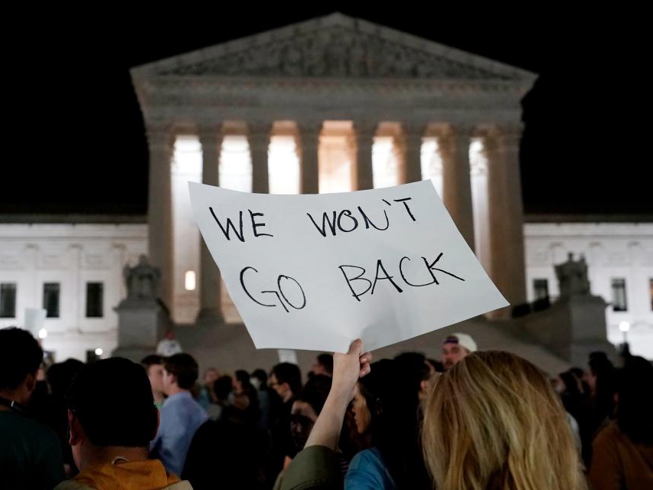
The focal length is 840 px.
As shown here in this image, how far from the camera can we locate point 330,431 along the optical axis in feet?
11.2

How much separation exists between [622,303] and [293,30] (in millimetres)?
32037

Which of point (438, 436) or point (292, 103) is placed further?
point (292, 103)

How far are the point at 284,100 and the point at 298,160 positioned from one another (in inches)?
200

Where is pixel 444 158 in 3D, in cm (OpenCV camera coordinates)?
(679, -500, 4830)

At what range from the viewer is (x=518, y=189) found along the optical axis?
153 feet

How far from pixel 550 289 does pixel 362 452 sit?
59109 millimetres

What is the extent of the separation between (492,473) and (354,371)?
3.05 feet

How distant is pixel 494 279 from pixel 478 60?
12.4 m

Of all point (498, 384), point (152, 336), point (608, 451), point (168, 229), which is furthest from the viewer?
point (168, 229)

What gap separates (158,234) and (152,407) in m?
41.7

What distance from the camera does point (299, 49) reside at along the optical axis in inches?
1855

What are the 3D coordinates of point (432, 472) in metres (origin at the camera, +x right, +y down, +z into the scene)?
(0.38, 0.81, 2.99)

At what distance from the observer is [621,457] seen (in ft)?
17.9

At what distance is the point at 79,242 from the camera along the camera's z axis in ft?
194

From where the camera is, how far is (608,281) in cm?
6116

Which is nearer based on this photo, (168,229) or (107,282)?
(168,229)

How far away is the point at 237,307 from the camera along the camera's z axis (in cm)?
366

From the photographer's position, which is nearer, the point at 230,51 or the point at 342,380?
the point at 342,380

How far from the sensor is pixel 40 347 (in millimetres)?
5560

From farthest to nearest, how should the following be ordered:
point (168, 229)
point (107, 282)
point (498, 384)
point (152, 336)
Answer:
point (107, 282) > point (168, 229) > point (152, 336) > point (498, 384)

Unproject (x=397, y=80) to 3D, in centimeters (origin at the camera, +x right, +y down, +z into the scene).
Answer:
(396, -917, 4666)

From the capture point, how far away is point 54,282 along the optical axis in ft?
193
